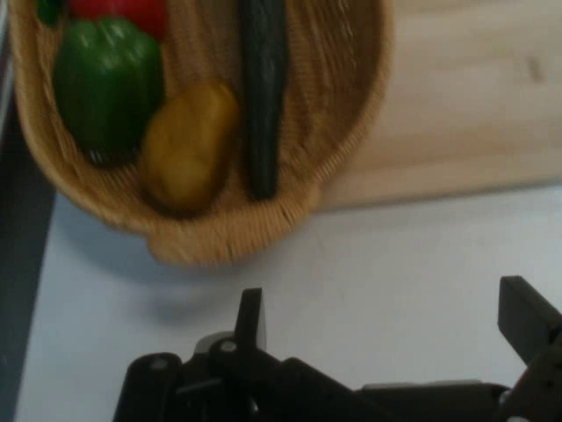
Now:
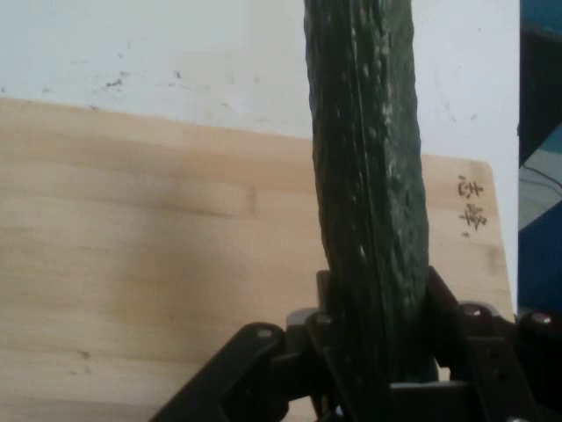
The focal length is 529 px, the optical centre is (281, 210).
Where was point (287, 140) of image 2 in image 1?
out of view
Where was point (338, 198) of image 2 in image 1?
out of view
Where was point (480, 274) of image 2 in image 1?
out of view
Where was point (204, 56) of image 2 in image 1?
out of view
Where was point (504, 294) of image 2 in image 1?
out of view
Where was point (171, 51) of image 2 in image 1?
out of view
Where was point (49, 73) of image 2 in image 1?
out of view
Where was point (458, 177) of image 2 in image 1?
out of view
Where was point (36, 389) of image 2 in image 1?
out of view
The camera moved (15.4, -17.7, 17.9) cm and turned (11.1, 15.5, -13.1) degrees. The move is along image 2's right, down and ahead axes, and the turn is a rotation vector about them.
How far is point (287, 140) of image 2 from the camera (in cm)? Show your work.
In image 1: out of view, so can't triangulate
Depth ≈ 37.9 cm
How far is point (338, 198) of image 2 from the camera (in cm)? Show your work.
In image 1: out of view, so can't triangulate
Depth ≈ 15.2 cm
